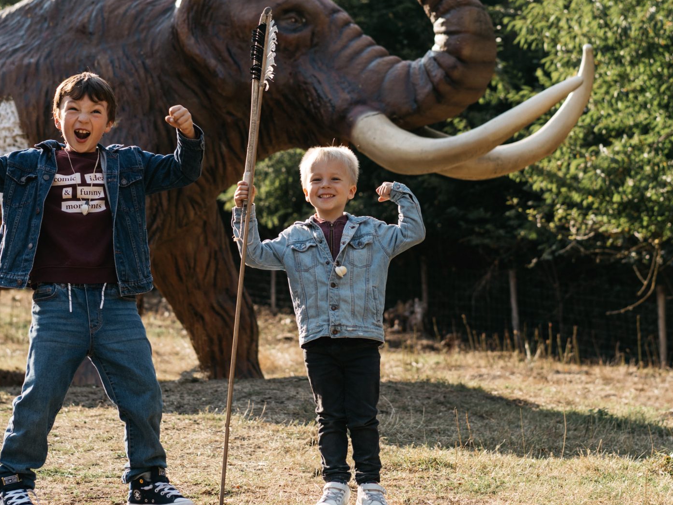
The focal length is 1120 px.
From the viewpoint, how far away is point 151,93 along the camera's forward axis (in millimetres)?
6596

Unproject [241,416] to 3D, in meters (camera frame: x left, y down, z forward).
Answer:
(0.51, 0.87, 5.96)

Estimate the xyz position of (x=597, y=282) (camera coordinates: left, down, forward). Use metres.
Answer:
(-3.39, 0.38, 14.75)

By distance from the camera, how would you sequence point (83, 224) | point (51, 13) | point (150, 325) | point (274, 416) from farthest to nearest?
point (150, 325)
point (51, 13)
point (274, 416)
point (83, 224)

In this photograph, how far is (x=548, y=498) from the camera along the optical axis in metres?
4.34

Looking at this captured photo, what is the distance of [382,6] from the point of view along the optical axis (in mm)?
15271

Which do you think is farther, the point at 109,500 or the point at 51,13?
the point at 51,13

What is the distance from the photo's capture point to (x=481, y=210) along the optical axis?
15.0 metres

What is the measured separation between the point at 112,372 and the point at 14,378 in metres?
5.14

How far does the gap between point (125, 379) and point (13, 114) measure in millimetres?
3390

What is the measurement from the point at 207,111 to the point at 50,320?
315 cm

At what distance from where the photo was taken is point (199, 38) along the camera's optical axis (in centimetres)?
655

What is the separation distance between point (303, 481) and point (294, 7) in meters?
3.07

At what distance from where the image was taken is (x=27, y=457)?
3.74 m

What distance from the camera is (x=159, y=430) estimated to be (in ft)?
13.6

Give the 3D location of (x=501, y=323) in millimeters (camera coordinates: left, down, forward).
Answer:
(-2254, 971, 15498)

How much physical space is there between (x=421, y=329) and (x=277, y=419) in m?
9.67

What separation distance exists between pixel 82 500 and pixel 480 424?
9.04ft

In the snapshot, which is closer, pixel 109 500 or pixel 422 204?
pixel 109 500

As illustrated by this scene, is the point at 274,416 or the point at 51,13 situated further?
the point at 51,13

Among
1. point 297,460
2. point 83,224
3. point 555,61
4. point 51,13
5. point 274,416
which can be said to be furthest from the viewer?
point 555,61

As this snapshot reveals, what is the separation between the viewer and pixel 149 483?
3880mm

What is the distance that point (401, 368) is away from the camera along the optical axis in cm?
940
